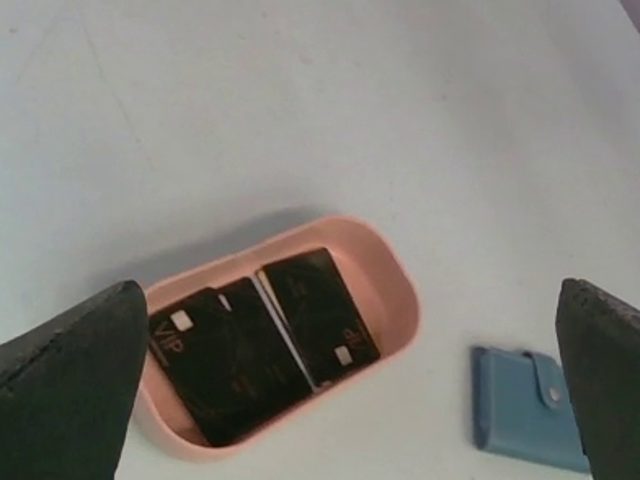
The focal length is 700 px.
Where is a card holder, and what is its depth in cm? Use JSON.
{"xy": [523, 407], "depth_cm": 49.1}
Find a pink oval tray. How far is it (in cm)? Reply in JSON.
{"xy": [395, 291], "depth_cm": 48.0}
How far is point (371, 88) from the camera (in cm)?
59.9
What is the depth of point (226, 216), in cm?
47.5
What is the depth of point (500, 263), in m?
0.57
